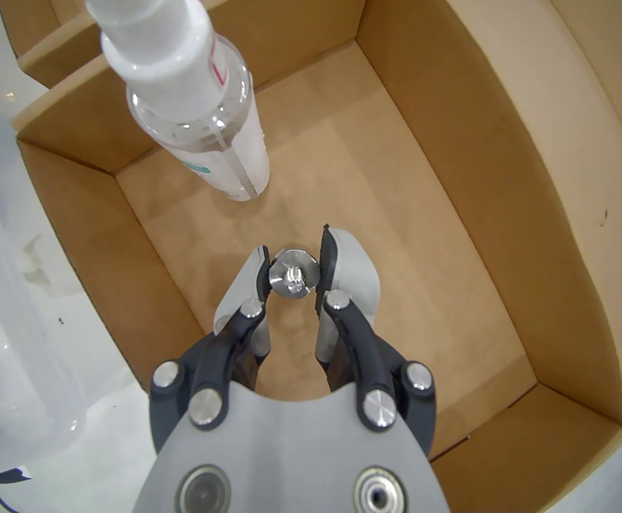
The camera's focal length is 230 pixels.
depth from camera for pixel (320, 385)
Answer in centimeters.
16.4 cm
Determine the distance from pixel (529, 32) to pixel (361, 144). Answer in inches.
5.0 in
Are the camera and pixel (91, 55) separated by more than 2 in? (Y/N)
Y
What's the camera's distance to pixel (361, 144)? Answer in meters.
0.165 m
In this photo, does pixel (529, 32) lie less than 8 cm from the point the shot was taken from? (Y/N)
N
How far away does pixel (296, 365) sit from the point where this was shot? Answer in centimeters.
16.4 cm
